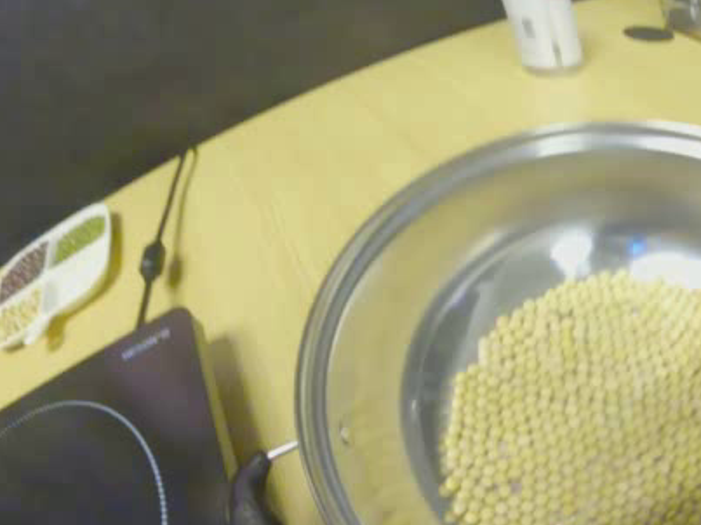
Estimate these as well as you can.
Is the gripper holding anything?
No gripper can be seen in the photo, and nothing is visibly being held.
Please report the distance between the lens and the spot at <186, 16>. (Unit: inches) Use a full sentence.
The spot at <186, 16> has a depth from the camera of 19 inches.
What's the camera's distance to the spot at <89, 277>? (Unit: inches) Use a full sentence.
The camera is separated from the spot at <89, 277> by 18 inches.
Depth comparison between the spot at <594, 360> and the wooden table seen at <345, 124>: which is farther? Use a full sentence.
Of the spot at <594, 360> and the wooden table seen at <345, 124>, the one with the larger depth is the wooden table seen at <345, 124>.
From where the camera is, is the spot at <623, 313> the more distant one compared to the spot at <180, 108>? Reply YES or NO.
NO
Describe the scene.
A large shiny metal pan holding many small, round, pale yellow beans takes up the right side of a light wooden table. A black cooktop is at the lower left, with a white divided dish of small grains or beans above it. A white object stands near the far edge.
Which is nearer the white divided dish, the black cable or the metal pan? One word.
Cable
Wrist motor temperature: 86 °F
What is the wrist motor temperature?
86 °F
